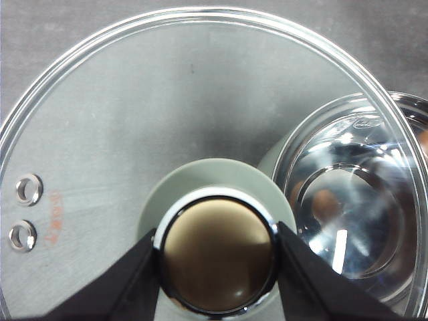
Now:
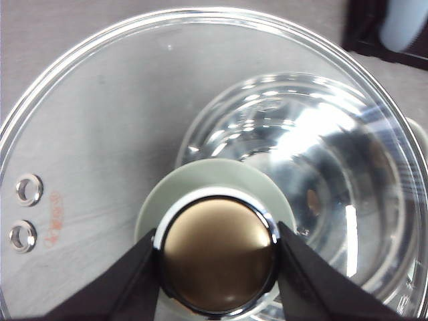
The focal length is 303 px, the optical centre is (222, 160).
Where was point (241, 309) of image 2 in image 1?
moved
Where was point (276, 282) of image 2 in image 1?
on the gripper
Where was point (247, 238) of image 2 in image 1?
moved
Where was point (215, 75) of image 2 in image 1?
[303, 81]
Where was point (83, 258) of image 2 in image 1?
hidden
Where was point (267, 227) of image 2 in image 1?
moved
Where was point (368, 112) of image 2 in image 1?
out of view
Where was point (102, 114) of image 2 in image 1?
[190, 102]
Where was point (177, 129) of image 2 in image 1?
[258, 128]
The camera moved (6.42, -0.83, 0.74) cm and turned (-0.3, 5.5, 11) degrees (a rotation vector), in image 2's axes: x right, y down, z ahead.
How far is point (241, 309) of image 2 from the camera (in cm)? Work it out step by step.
Same point in image 1: it moved, so can't triangulate
Depth ≈ 10.1 cm
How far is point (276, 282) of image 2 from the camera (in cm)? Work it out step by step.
Same point in image 1: it moves with the camera, so can't triangulate
Depth ≈ 10.9 cm
